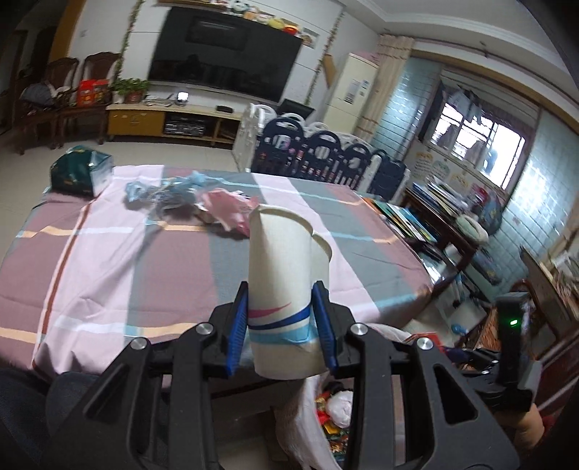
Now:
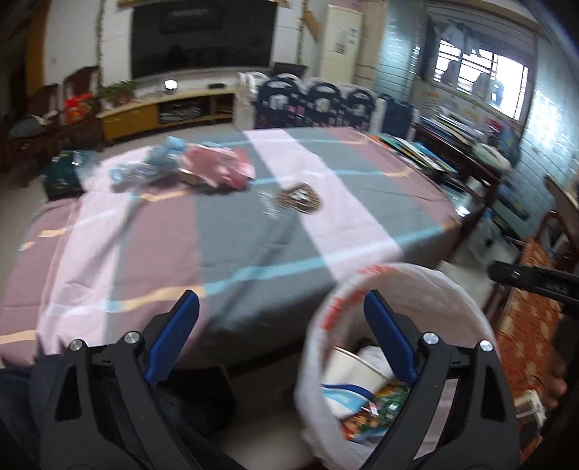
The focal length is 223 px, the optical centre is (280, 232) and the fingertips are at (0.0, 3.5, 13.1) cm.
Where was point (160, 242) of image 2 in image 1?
[176, 276]
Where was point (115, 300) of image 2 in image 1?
[132, 325]
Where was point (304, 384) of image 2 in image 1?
[302, 411]
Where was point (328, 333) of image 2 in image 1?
[319, 376]
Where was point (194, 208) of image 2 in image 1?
[208, 248]
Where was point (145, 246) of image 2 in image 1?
[161, 277]
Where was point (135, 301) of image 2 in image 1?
[154, 330]
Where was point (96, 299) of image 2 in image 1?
[110, 320]
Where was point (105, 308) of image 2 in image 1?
[122, 331]
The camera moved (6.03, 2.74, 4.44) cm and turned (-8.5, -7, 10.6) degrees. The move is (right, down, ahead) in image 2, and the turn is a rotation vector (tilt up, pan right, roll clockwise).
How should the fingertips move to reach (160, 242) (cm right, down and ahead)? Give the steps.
Match in image 1: (176, 276)
Lens distortion: too large to triangulate
Depth ≈ 26.6 cm
Right of the camera ≈ -16.1 cm
Down from the camera ≈ 1.4 cm
From the fingertips = (right, down, depth) - fingertips = (-16.1, 1.4, 26.6) - (0.0, 3.5, 13.1) = (-16.1, -2.1, 13.5) cm
Between the fingers? no
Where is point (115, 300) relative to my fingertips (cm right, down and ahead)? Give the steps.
Match in image 1: (132, 325)
Lens distortion: too large to triangulate
Depth ≈ 19.0 cm
Right of the camera ≈ -18.5 cm
Down from the camera ≈ 7.6 cm
From the fingertips = (right, down, depth) - fingertips = (-18.5, 7.6, 19.0) - (0.0, 3.5, 13.1) = (-18.5, 4.1, 5.9) cm
Between the fingers? no
